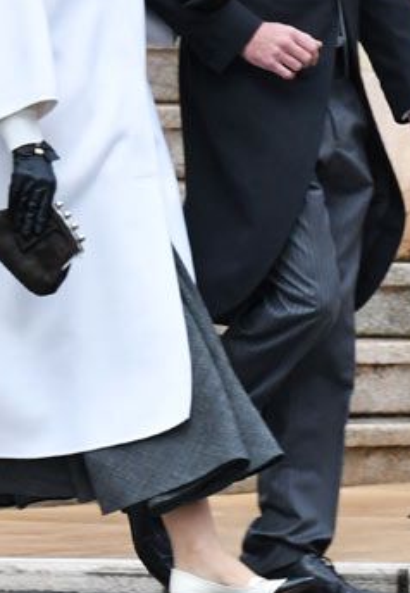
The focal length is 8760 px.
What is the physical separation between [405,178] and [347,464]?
2086 mm

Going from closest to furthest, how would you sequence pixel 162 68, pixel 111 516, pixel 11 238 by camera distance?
pixel 11 238 → pixel 111 516 → pixel 162 68

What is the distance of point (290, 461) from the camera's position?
61.4 feet

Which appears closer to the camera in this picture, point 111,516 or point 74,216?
point 74,216

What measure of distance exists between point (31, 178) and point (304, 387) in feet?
4.43

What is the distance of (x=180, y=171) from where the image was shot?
26.6 m

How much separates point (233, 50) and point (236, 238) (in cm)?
42

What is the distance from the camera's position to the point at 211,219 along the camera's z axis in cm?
1884

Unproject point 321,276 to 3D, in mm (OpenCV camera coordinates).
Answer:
(248, -42, 18690)

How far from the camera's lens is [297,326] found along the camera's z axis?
18.6 metres

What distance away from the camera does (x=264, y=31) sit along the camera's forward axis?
18493 mm

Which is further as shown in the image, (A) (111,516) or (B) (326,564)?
(A) (111,516)

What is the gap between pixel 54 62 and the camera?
18.0m

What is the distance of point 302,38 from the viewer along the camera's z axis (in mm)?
18540

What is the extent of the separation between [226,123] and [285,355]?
1.77 feet

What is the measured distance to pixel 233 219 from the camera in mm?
18750

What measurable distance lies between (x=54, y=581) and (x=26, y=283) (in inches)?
87.0

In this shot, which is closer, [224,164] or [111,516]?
[224,164]

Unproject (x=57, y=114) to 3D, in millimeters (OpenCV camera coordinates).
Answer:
(-305, -376, 18105)

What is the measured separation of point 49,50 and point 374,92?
753 centimetres

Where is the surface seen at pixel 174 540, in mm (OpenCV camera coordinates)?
(-63, 507, 18231)

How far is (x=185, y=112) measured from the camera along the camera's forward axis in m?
19.1

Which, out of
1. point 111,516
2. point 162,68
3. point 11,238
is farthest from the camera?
point 162,68
